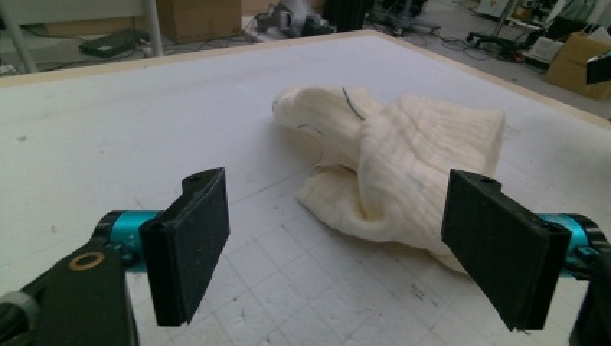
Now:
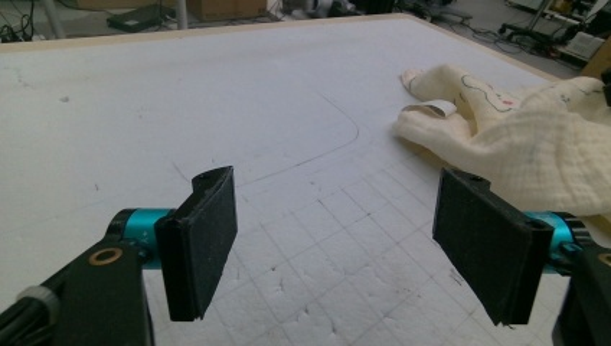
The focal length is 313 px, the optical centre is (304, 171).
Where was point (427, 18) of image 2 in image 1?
[398, 30]
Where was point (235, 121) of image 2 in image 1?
[199, 150]
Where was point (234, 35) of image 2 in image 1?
[200, 61]
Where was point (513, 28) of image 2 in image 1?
[480, 35]
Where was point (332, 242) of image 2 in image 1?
[294, 267]
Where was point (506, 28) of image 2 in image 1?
[473, 36]
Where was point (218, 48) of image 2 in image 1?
[183, 76]
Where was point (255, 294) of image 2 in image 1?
[216, 328]
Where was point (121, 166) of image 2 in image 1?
[81, 205]
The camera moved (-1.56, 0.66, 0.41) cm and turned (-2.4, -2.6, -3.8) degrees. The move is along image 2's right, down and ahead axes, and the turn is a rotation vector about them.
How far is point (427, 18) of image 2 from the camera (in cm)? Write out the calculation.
Same point in image 1: (398, 30)
Lens distortion: small
With the camera's turn undone = (398, 30) rotated by (2.4, 2.6, 3.8) degrees = (426, 19)
Disparity in x = 426 − 427 = -1 px, too small to triangulate
Estimated depth ≈ 300.8 cm
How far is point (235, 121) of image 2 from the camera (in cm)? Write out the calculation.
Same point in image 1: (199, 150)
Lens distortion: small
With the camera's turn undone = (199, 150) rotated by (2.4, 2.6, 3.8) degrees = (216, 131)
Disparity in x = 216 − 235 = -19 px
Pixels from centre = 216 − 304 = -88 px
Depth = (focal length × move right − pixels from centre × move ahead) ÷ disparity = (313 × (-1.56) − (-88) × 0.41) ÷ (-19) = (-488.28 − (-36.08)) ÷ (-19) = -452.2 ÷ (-19) = 23.8 cm
